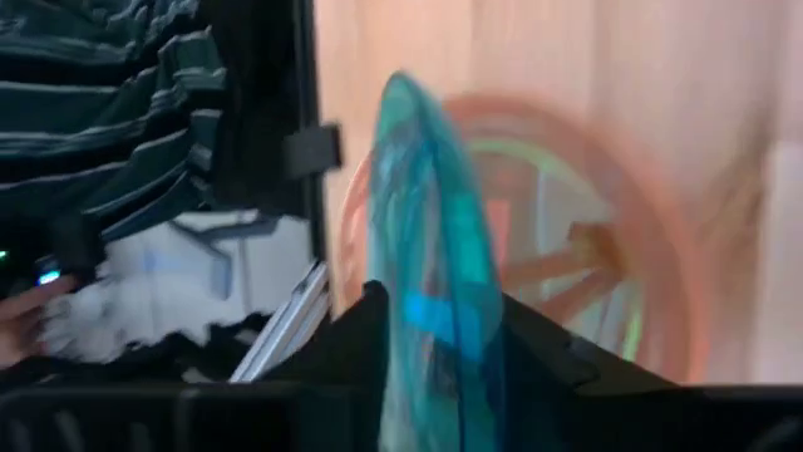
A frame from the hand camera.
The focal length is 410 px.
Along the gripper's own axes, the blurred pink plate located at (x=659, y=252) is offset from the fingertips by 74 millimeters right, 2 millimeters up and 25 millimeters forward.
